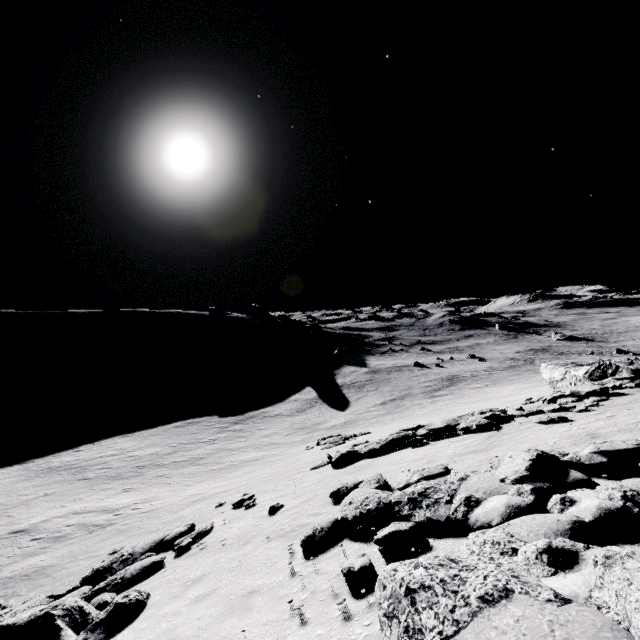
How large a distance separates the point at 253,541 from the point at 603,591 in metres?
7.91

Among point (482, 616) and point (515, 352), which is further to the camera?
point (515, 352)

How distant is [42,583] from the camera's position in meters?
12.3

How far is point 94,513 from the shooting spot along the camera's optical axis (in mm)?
19359

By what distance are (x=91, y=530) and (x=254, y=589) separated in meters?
16.6

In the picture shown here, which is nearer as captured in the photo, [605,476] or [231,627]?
[231,627]

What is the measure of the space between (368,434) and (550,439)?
60.2ft

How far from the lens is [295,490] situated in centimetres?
1220

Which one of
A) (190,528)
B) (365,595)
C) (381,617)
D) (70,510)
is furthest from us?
(70,510)

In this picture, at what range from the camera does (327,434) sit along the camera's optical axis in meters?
31.6

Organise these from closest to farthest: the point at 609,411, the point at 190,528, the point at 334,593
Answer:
the point at 334,593 → the point at 609,411 → the point at 190,528

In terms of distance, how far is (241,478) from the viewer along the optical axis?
21.7m

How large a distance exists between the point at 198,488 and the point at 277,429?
16.5m

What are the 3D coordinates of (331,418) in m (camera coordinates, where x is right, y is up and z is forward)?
(1.41, -12.04, 39.12)

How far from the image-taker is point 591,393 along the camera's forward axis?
14102mm

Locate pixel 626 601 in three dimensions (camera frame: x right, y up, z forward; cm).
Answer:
(255, -234, 266)

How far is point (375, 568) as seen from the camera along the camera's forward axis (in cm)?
540

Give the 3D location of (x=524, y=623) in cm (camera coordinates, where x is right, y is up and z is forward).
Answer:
(177, -262, 277)

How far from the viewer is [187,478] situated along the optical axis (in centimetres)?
2403

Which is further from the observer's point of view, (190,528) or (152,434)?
(152,434)

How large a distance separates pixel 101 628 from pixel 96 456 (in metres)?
34.2

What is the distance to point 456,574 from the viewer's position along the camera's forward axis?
362cm

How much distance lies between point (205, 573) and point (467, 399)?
108 ft
